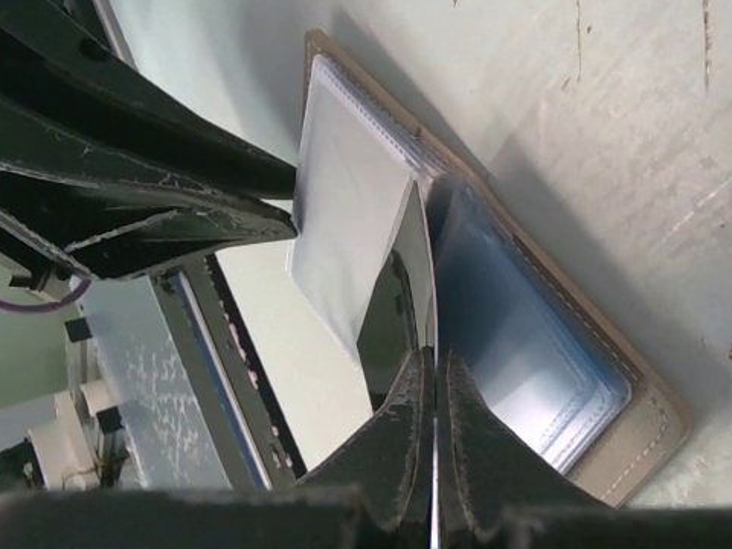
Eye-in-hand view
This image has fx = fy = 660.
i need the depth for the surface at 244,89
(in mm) I'd estimate 281 millimetres.
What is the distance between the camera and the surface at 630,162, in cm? The surface at 630,162 sits about 12.8 centimetres away.
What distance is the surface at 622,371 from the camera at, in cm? It's about 13.4 centimetres away.
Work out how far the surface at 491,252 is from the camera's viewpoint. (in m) Looks like 0.156 metres.
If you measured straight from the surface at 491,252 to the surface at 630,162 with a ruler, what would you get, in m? About 0.041 metres.
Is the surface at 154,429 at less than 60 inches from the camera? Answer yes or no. Yes
